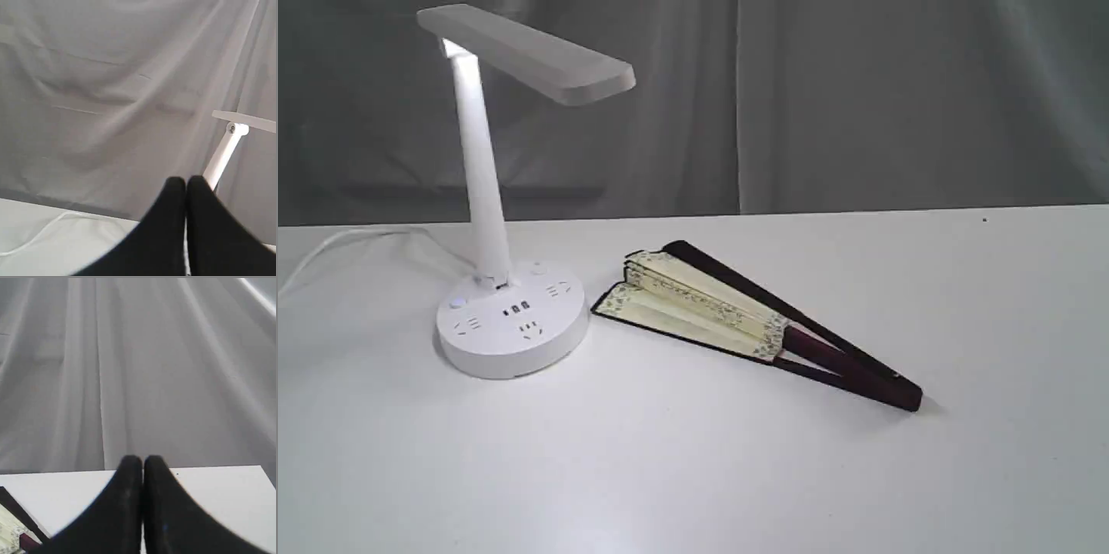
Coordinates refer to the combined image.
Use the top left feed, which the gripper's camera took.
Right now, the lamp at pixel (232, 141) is 405 millimeters from the gripper tips.
